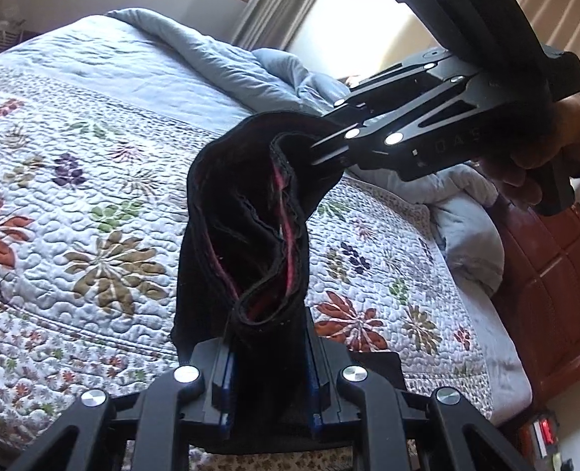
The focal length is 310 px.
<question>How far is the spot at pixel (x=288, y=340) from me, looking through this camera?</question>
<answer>9.1 cm</answer>
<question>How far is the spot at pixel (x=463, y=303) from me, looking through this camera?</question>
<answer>83.8 cm</answer>
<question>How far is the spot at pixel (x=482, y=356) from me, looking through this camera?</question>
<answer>68.3 cm</answer>
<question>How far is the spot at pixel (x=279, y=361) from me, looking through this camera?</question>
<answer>9.3 cm</answer>
